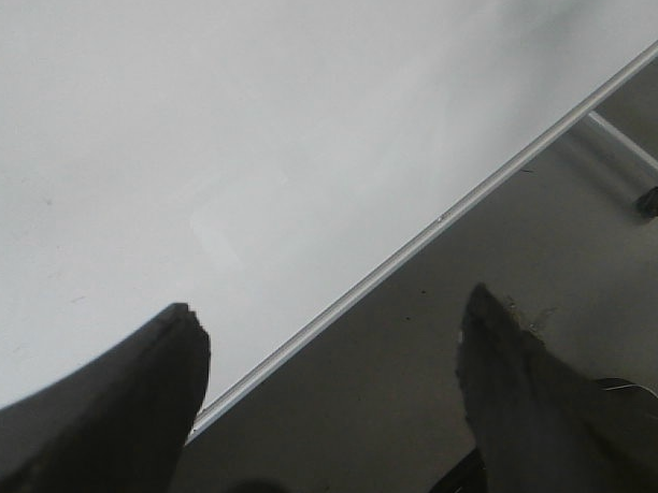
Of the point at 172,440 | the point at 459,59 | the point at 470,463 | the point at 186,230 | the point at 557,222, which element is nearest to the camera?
the point at 172,440

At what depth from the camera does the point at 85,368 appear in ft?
0.283

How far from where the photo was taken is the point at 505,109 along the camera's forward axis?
46.5 centimetres

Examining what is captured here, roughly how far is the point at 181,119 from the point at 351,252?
19.0 cm

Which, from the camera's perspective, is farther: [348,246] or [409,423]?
[409,423]

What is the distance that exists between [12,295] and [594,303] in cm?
110.5

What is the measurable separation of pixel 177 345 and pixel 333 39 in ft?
0.954

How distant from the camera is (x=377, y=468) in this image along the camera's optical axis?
1.054 metres

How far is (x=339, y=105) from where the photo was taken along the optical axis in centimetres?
37.2

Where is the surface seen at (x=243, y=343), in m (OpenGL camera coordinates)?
(-0.070, -0.079, -0.435)

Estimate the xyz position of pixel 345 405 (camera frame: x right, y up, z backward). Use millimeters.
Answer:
(34, -325, -1099)

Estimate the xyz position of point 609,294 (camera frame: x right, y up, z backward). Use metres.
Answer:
(0.594, -0.102, -1.131)

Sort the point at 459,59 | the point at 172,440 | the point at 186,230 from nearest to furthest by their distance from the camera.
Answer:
the point at 172,440
the point at 186,230
the point at 459,59

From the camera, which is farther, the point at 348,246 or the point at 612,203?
the point at 612,203

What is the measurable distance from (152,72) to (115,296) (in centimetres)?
14.9

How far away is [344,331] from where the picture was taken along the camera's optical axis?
3.763 feet

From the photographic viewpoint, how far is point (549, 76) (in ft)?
1.560

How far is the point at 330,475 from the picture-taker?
1058 mm

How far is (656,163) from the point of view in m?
1.165

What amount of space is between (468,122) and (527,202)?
2.721ft

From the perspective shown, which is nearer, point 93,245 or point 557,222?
point 93,245

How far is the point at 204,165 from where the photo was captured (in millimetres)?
340

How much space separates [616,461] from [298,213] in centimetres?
34.2
